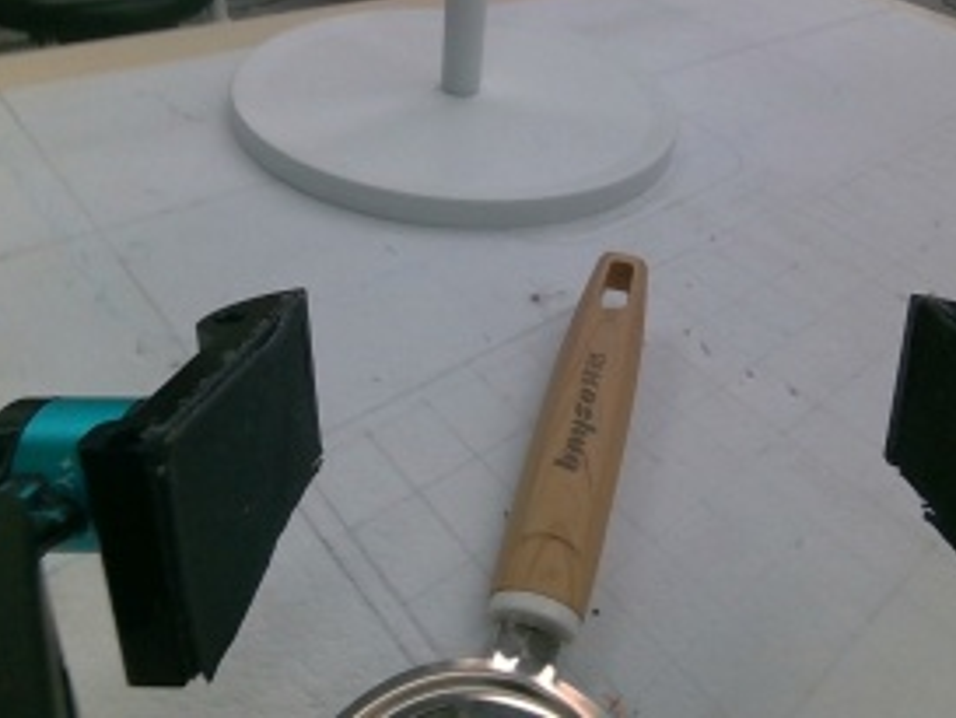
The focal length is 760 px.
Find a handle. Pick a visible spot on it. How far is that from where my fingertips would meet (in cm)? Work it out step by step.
Where the fingertips would meet: at (593, 348), depth ≈ 11.4 cm
Handle: at (572, 464), depth ≈ 18.5 cm
Forward = object depth − fingertip depth = 18.5 − 11.4 = 7.1 cm
Right of the fingertips ≈ 0.1 cm
Down from the fingertips ≈ 3.3 cm
Total distance = √(forward² + right² + down²) = √(7.1² + 0.1² + 3.3²) = 7.8 cm
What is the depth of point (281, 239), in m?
0.276
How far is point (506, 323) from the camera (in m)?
0.254
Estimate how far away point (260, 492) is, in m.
0.081
